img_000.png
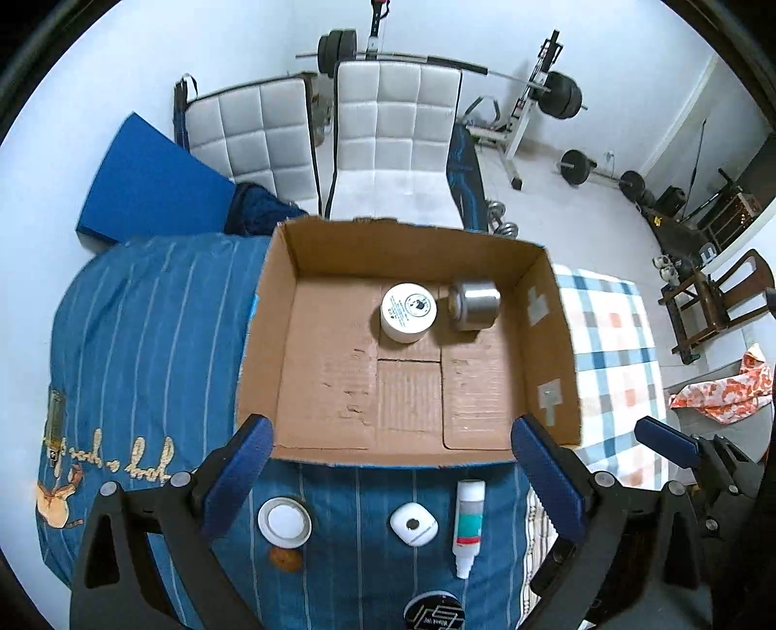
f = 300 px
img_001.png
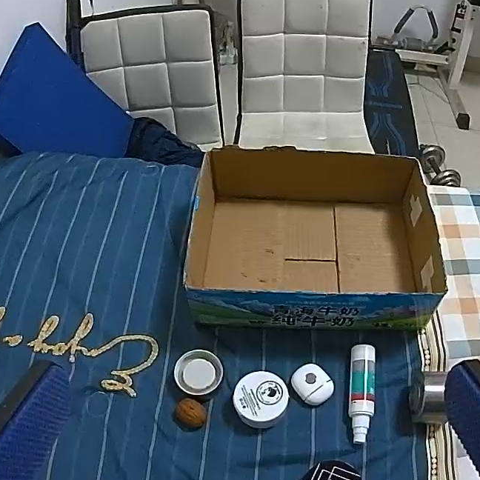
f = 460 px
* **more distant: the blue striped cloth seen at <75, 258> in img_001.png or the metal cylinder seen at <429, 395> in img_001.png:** The blue striped cloth.
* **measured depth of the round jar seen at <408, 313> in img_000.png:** 14.2 in.
